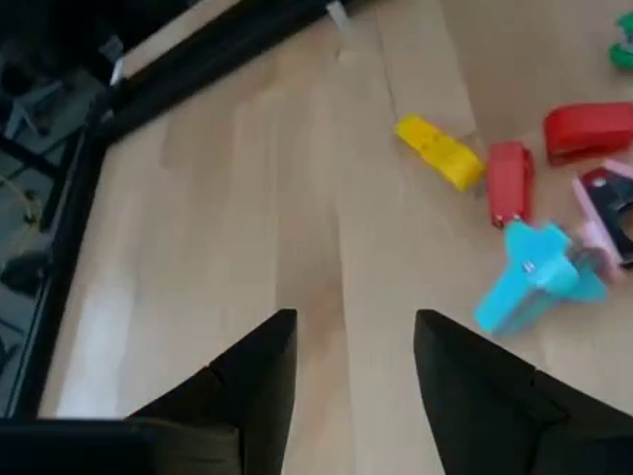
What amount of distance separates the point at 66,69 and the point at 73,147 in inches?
38.51

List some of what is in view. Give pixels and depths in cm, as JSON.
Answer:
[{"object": "blue stapler remover", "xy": [537, 277], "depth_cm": 17.8}]

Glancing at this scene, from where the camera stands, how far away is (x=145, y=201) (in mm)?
433

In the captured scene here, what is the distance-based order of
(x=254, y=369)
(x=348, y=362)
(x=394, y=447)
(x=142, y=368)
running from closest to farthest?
(x=254, y=369) < (x=394, y=447) < (x=348, y=362) < (x=142, y=368)

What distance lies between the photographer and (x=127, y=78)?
544 mm

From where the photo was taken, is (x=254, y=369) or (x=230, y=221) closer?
(x=254, y=369)

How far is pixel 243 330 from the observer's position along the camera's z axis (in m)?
0.296

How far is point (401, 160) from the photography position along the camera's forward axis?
11.42 inches

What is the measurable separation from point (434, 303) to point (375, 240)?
55 millimetres

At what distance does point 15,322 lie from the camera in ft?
7.004

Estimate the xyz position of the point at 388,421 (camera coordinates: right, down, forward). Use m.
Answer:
(0.034, 0.088, 0.221)

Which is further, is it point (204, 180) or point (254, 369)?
point (204, 180)

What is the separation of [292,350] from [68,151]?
3.187 meters

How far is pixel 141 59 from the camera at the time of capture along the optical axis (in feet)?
1.871

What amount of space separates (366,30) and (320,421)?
0.953 feet

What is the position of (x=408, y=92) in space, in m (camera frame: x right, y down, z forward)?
(0.061, -0.096, 0.312)

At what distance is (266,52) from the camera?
437mm

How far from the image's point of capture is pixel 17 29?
5.352 ft
